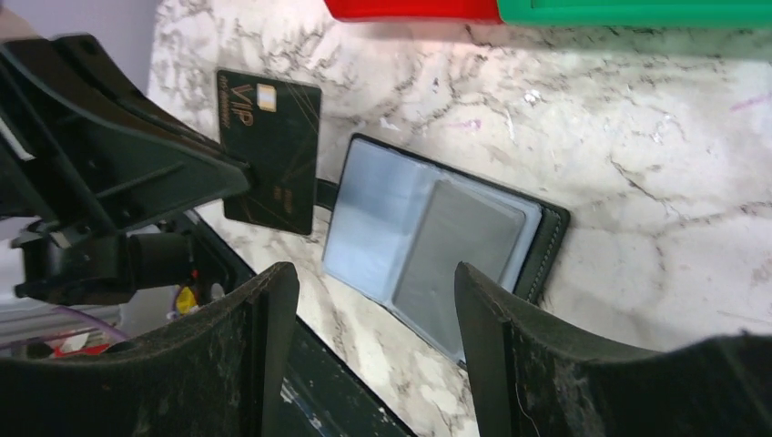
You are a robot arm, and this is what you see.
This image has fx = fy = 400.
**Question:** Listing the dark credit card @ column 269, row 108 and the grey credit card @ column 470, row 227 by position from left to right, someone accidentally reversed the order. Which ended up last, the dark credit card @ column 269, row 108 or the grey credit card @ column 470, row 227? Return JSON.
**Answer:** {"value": "the dark credit card"}

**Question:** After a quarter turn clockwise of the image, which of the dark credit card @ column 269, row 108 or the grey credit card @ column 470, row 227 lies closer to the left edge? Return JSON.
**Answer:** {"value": "the grey credit card"}

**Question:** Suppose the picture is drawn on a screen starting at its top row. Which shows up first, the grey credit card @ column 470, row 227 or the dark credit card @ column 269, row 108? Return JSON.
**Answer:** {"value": "the dark credit card"}

